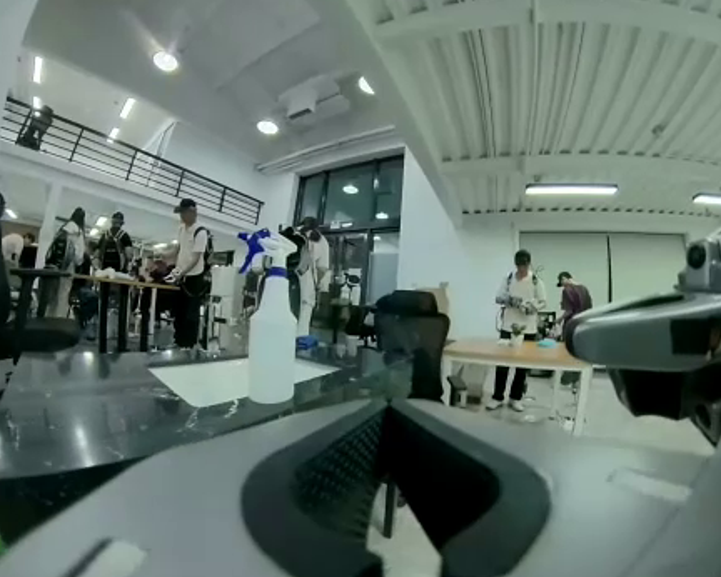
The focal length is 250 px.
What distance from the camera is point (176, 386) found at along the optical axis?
1.230 ft

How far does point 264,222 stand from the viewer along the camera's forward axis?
612.8 centimetres

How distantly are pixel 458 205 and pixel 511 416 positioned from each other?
293.2cm

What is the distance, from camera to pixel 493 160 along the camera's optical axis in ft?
7.41

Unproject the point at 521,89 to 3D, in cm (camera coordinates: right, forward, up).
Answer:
(113.8, 130.8, 147.4)

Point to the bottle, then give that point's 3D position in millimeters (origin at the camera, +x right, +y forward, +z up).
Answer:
(272,336), at (-138, 390, -75)

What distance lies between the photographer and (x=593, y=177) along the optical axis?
2.09m

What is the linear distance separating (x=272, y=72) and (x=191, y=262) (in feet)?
12.76

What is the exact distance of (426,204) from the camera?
167.77 inches

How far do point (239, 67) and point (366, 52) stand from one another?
416.5 centimetres

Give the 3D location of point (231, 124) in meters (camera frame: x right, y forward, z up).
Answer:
(-2.966, 4.766, 3.599)

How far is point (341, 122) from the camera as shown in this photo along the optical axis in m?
4.65

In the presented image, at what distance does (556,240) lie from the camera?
10.982 feet

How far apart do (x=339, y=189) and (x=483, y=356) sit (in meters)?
4.78

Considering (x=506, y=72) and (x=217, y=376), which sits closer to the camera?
(x=217, y=376)

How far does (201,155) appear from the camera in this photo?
4656mm

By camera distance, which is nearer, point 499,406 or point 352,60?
point 352,60

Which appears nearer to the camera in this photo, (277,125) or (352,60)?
(352,60)
